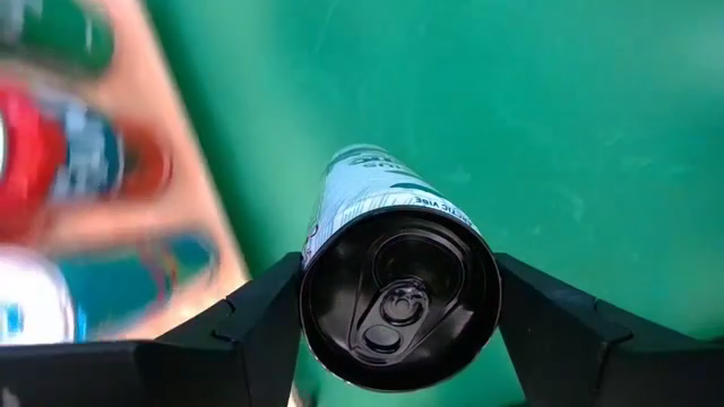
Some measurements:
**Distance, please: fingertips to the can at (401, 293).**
approximately 0.012 m

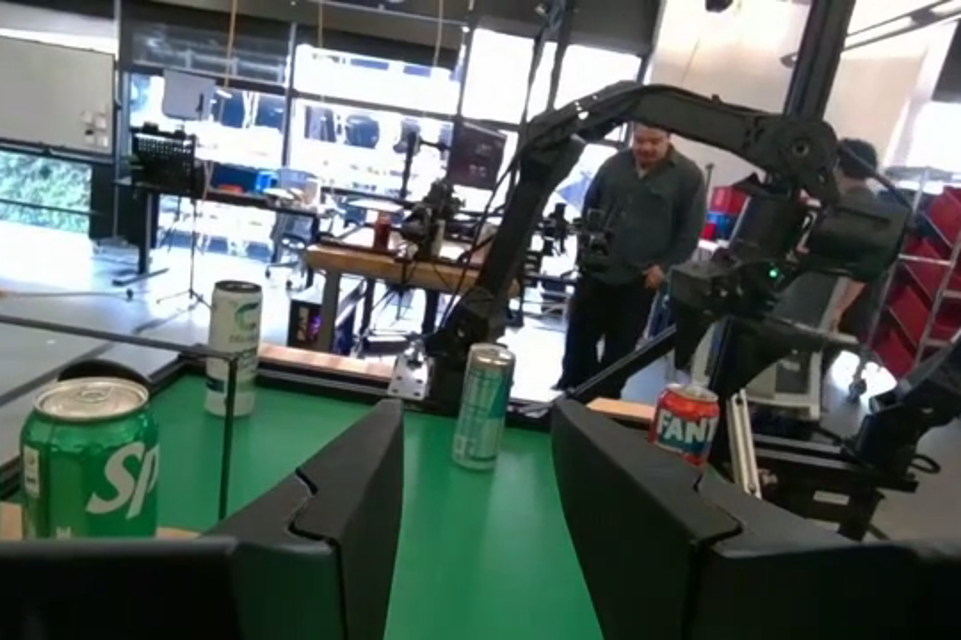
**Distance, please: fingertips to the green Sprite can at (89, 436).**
approximately 0.252 m

